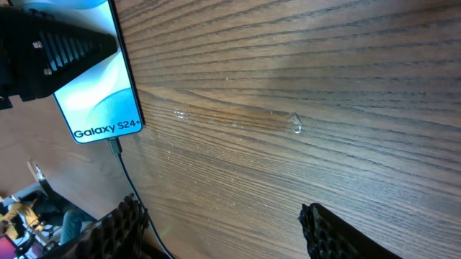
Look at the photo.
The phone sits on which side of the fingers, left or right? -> Left
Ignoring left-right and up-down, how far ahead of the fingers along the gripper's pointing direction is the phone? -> Approx. 177mm
